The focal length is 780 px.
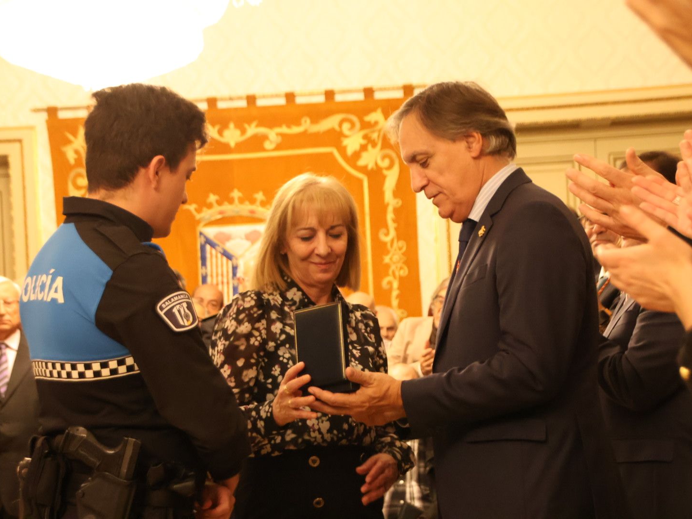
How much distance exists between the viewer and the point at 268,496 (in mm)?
2341

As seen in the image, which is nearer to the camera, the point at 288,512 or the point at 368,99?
the point at 288,512

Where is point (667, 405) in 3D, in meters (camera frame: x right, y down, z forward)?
(1.02, 0.47, 2.47)

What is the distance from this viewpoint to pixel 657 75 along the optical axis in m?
6.65

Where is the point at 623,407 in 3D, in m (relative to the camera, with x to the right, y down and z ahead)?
(0.92, 0.49, 2.56)

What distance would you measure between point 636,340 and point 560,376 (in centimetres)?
77

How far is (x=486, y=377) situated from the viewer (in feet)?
5.93

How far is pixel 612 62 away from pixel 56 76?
4522 mm

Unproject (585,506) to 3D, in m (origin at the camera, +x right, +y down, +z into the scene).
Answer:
(0.55, 0.57, 1.79)

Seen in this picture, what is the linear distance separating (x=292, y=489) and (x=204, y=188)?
4747mm

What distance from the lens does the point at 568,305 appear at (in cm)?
181

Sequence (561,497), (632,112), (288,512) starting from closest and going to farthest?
(561,497), (288,512), (632,112)

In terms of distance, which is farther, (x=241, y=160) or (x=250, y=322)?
(x=241, y=160)

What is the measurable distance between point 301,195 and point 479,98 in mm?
761

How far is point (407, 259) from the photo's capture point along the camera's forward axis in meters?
6.69

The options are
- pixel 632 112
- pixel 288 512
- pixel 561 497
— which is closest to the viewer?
pixel 561 497

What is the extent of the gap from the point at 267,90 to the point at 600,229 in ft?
15.7

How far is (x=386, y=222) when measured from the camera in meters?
6.71

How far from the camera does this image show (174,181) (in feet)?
6.36

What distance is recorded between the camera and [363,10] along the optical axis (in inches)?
270

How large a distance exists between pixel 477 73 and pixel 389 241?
1.66 metres

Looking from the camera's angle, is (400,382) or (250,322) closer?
(400,382)

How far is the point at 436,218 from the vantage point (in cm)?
675
